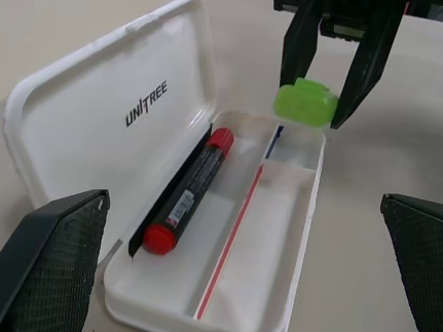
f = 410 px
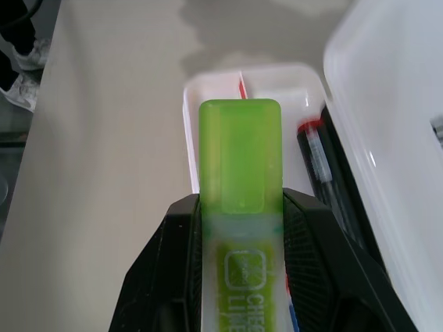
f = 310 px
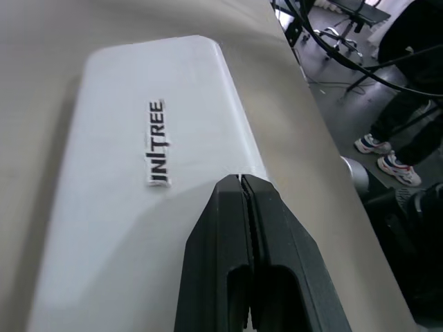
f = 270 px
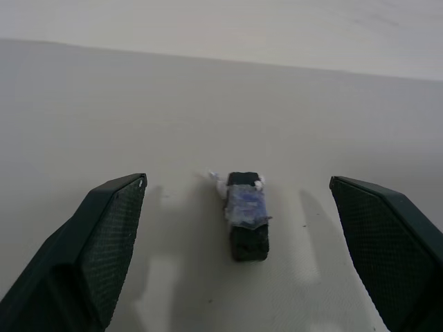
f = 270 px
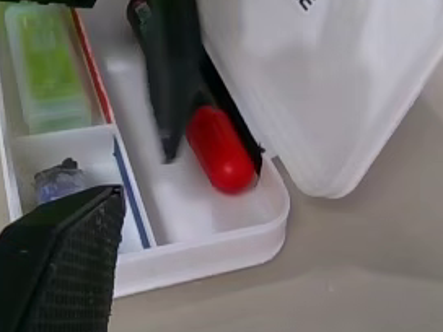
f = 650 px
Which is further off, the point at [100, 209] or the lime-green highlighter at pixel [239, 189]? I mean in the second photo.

The farther one is the point at [100, 209].

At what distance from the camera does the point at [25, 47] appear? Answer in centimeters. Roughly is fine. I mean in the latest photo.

The camera is 26 centimeters from the point at [25, 47].

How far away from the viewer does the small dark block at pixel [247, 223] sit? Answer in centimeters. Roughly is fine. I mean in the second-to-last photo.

Roughly 10 centimeters.

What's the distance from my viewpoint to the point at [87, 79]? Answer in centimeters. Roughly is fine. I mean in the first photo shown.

It's roughly 18 centimeters from the lens.

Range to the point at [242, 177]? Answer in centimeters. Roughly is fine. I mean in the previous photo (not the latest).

Roughly 11 centimeters.

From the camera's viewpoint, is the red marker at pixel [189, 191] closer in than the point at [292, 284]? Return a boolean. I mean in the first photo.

False

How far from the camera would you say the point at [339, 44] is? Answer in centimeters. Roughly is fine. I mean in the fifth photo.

Roughly 21 centimeters from the viewpoint.

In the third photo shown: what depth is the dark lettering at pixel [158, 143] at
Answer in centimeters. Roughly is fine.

12 centimeters or so.

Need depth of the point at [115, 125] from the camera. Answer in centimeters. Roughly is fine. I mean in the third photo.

About 13 centimeters.

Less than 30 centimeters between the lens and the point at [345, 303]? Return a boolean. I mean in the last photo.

True

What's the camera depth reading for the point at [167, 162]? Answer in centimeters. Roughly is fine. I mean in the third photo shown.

Depth: 12 centimeters.

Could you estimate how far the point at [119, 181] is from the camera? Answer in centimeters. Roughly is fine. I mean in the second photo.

Roughly 19 centimeters from the viewpoint.

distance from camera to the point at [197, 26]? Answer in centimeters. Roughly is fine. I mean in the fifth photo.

The depth is 23 centimeters.

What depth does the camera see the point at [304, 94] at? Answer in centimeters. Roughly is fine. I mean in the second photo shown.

Looks like 21 centimeters.

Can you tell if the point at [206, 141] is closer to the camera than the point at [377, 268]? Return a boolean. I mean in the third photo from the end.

True

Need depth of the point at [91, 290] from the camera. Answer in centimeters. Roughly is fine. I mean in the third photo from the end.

I'd say 9 centimeters.

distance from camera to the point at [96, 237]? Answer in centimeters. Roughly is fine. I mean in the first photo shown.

10 centimeters.

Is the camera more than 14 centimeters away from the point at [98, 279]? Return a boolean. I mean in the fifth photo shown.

False

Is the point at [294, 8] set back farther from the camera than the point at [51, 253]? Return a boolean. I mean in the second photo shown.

True

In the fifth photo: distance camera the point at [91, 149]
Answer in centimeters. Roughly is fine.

The point at [91, 149] sits about 23 centimeters away.

